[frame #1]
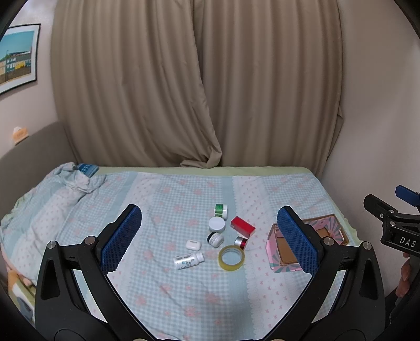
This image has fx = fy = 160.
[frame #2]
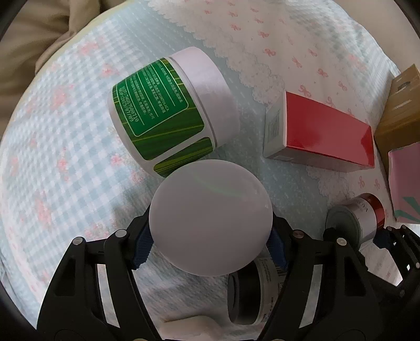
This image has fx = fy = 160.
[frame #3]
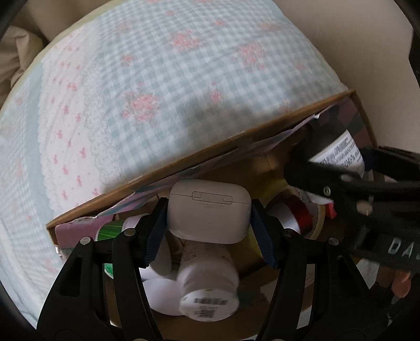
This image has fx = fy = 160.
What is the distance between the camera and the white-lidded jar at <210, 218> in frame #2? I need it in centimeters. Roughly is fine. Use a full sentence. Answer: Measured from the camera, the white-lidded jar at <210, 218> in frame #2 is 8 cm away.
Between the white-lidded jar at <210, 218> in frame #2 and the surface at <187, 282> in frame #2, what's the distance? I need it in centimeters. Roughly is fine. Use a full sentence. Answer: The actual distance between the white-lidded jar at <210, 218> in frame #2 and the surface at <187, 282> in frame #2 is close to 8 cm.
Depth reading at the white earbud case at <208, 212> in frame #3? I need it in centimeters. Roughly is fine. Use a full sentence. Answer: Seen from the camera, the white earbud case at <208, 212> in frame #3 lies at a depth of 11 cm.
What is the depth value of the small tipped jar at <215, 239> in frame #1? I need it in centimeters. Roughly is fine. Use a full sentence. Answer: The image puts the small tipped jar at <215, 239> in frame #1 at a depth of 61 cm.
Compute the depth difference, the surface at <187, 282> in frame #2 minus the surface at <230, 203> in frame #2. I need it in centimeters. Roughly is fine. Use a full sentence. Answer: The front-to-back separation from the surface at <230, 203> in frame #2 back to the surface at <187, 282> in frame #2 is 3 cm.
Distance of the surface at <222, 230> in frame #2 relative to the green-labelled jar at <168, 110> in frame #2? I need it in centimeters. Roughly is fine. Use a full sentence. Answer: The estimated distance from the surface at <222, 230> in frame #2 to the green-labelled jar at <168, 110> in frame #2 is 7 cm.
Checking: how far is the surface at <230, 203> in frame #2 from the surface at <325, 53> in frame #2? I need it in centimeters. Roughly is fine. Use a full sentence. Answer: The distance from the surface at <230, 203> in frame #2 to the surface at <325, 53> in frame #2 is 29 cm.
